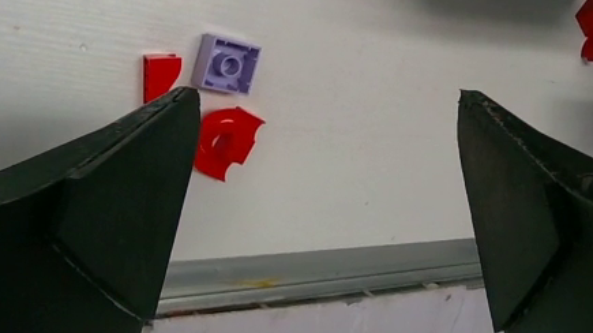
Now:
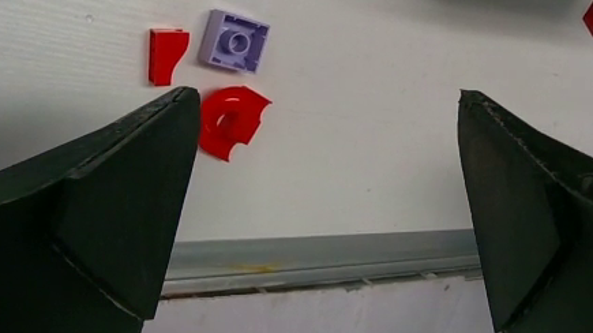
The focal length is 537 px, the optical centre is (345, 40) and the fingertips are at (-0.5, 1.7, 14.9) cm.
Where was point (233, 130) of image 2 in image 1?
[228, 150]
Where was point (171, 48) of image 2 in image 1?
[164, 73]
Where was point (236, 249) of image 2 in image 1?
[234, 266]
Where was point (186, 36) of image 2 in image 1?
[178, 60]
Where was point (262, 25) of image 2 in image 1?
[253, 47]
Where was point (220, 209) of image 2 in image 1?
[217, 227]
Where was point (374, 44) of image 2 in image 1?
[367, 60]
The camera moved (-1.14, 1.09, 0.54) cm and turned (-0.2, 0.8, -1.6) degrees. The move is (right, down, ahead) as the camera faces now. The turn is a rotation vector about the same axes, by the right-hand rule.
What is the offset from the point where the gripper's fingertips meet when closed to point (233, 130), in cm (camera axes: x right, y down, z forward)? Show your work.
Same point in image 1: (228, 150)
Lens distortion: small
Without the rotation = (228, 150) rotated by (0.2, -0.8, 1.6) degrees = (217, 145)
Parallax in x = 217 - 233 = -16 px
Pixels from centre = 217 - 345 = -128 px
Depth = (focal length * move right - pixels from centre * move ahead) / parallax = (537 * (-1.14) - (-128) * 0.54) / (-16) = (-612.18 - (-69.12)) / (-16) = -543.06 / (-16) = 33.9 cm
Right of the camera = (x - centre x) * depth / focal length = (233 - 345) * 33.9 / 537 = -7.1 cm
Down from the camera = (y - centre y) * depth / focal length = (130 - 40) * 33.9 / 537 = 5.7 cm
Offset = (right, down, depth) - fingertips = (-7.1, 5.7, 33.9) - (-0.5, 1.7, 14.9) = (-6.6, 4.0, 19.0) cm
Would the fingertips close on that exact spot? no
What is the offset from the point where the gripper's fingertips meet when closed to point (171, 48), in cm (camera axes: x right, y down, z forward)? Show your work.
Same point in image 1: (164, 73)
Lens distortion: small
Without the rotation = (164, 73) rotated by (0.2, -0.8, 1.6) degrees = (155, 66)
Parallax in y = 66 - 48 = 18 px
Pixels from centre = 66 - 40 = 26 px
Depth = (focal length * move down - pixels from centre * move ahead) / parallax = (537 * 1.09 - 26 * 0.54) / 18 = (585.33 - 14.04) / 18 = 571.29 / 18 = 31.7 cm
Right of the camera = (x - centre x) * depth / focal length = (171 - 345) * 31.7 / 537 = -10.3 cm
Down from the camera = (y - centre y) * depth / focal length = (48 - 40) * 31.7 / 537 = 0.5 cm
Offset = (right, down, depth) - fingertips = (-10.3, 0.5, 31.7) - (-0.5, 1.7, 14.9) = (-9.8, -1.2, 16.8) cm
Would the fingertips close on that exact spot? no
